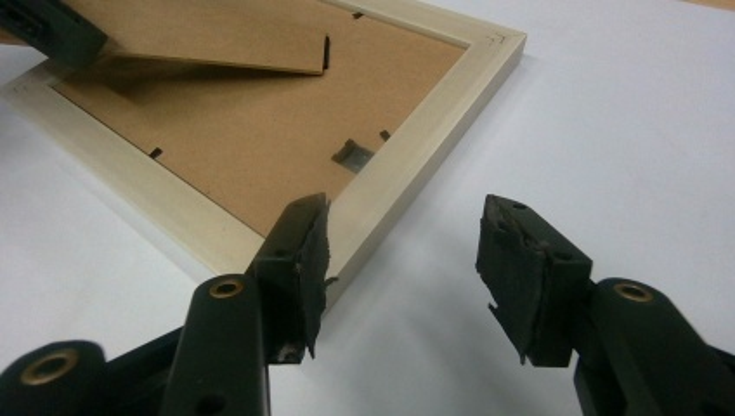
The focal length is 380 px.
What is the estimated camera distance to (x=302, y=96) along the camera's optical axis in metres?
0.208

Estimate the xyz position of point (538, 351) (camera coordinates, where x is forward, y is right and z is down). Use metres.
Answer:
(0.076, 0.035, 0.029)

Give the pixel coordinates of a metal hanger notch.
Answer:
[351, 156]

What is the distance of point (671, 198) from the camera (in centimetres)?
17.1

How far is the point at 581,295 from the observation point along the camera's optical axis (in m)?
0.071

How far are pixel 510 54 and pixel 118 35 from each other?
20.4 centimetres

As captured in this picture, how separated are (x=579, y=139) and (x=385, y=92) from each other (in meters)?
0.104

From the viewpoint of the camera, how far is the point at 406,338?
149 millimetres

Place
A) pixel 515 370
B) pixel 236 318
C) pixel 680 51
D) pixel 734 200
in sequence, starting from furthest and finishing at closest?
pixel 680 51 > pixel 734 200 > pixel 515 370 > pixel 236 318

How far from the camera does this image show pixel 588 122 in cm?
19.9

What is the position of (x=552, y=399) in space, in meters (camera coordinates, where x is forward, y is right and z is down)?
(0.133, 0.066, 0.068)

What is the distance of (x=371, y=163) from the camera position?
0.174m

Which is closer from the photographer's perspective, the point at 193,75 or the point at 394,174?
the point at 394,174

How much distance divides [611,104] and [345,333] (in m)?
0.185

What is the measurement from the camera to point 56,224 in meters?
0.194

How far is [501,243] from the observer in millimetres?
89

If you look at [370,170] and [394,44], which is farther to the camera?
[394,44]

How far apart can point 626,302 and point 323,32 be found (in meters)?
0.224
